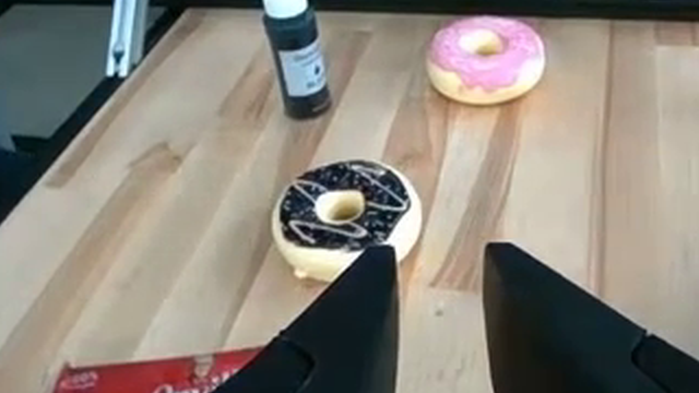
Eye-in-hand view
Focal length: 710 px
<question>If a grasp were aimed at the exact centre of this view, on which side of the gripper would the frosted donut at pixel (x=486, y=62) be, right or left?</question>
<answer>Right</answer>
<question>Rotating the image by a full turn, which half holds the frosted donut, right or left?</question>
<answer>Right</answer>
